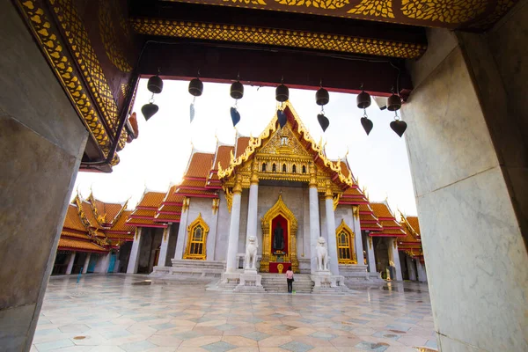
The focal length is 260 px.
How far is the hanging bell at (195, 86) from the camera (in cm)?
276.0
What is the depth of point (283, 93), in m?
2.868
